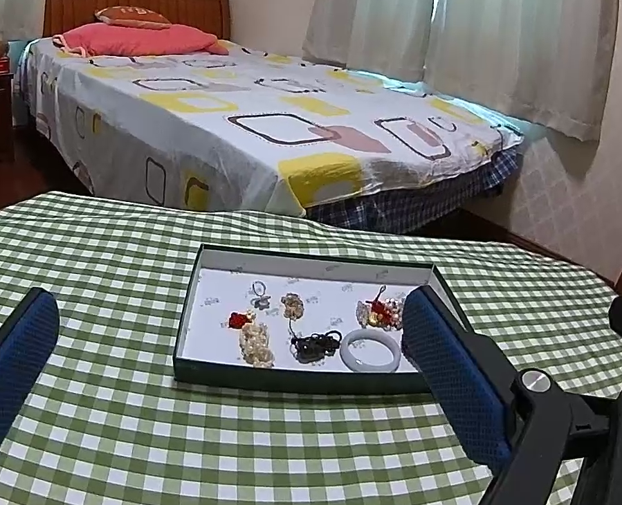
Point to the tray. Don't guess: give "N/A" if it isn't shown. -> [302, 382]
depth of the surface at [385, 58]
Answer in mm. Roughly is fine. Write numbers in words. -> one thousand nine hundred eighty-eight millimetres
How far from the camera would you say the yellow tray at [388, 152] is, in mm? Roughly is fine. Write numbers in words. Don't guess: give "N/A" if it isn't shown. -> N/A
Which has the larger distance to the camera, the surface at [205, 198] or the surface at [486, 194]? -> the surface at [486, 194]
